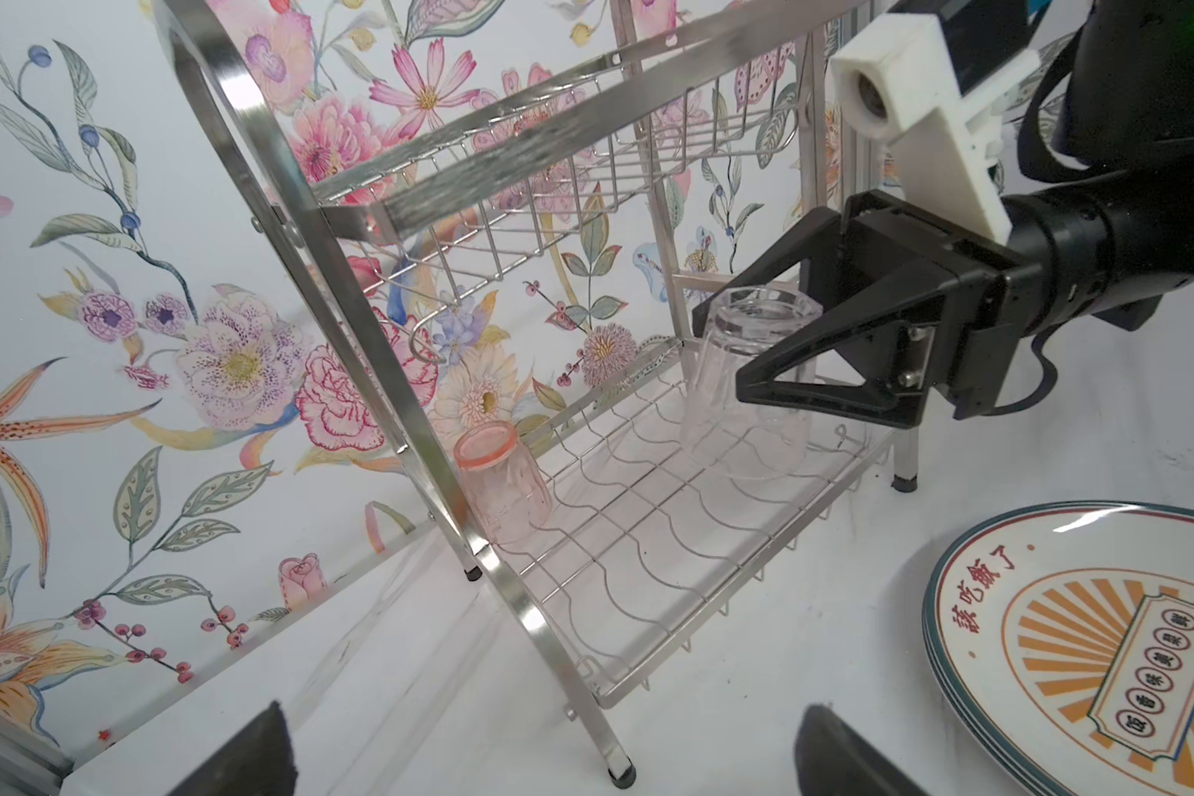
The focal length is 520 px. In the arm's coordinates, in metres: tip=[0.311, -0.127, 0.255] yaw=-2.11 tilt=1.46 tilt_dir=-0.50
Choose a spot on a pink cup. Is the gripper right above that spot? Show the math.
Pink cup: pixel (500, 483)
Going straight down, the gripper lands: below the picture
Gap right in the picture ≈ -0.081 m
Gap up in the picture ≈ 0.284 m
Picture right, in the arm's axes = (cos(yaw), sin(yaw)) = (cos(-2.11), sin(-2.11)) = (-0.513, -0.858)
Picture up, in the arm's axes = (-sin(yaw), cos(yaw)) = (0.858, -0.513)
Move = gap right * picture right + gap up * picture up = -0.081 * (-0.513, -0.858) + 0.284 * (0.858, -0.513) = (0.285, -0.076) m
New position = tip + move = (0.311, -0.127) + (0.285, -0.076) = (0.596, -0.203) m
Distance to move = sqrt(0.285^2 + (-0.076)^2) = 0.295 m
Lined up (within 0.02 m)? 0.295 >= 0.02, so no
